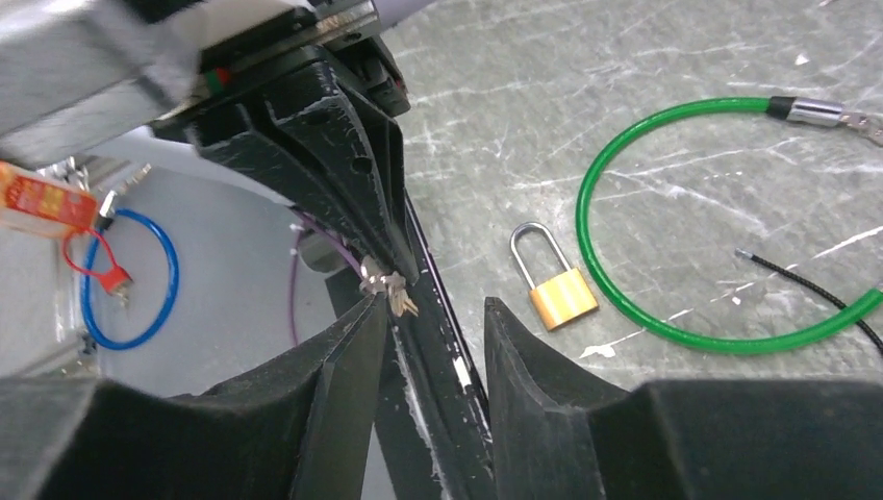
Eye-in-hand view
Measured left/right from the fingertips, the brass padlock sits 118 millimeters to the right.
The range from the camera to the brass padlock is 449 millimeters.
